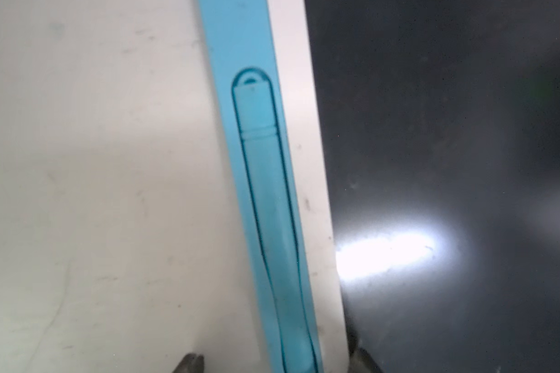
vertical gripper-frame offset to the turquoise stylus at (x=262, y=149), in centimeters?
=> 6.2cm up.
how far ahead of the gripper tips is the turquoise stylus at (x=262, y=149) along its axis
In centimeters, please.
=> Around 1.2cm.
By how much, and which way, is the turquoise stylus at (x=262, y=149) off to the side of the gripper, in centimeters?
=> 0.4cm to the left.
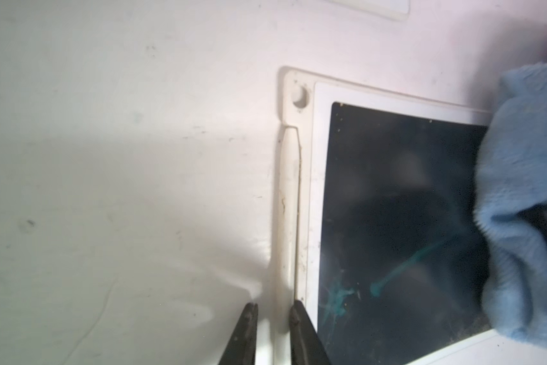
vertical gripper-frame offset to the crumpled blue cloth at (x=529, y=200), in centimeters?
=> 3.2cm up.
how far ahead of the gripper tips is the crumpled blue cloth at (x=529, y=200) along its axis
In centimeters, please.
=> Around 3.7cm.
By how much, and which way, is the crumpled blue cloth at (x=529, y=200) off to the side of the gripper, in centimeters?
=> 13.6cm to the right.
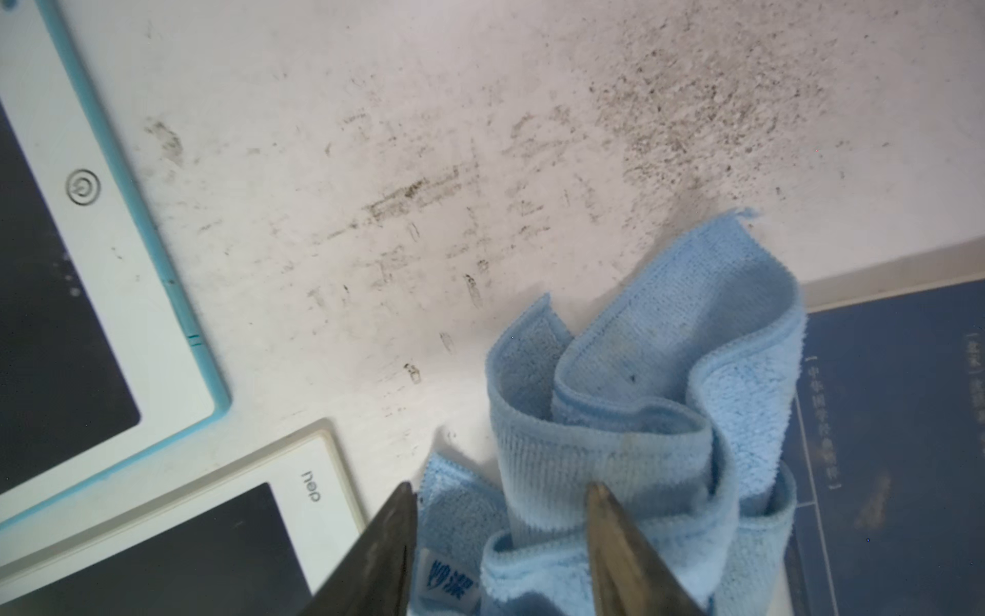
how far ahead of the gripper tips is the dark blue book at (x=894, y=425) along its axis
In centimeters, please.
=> Around 3.9cm.
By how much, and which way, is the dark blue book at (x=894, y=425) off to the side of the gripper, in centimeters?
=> 15.5cm to the right.
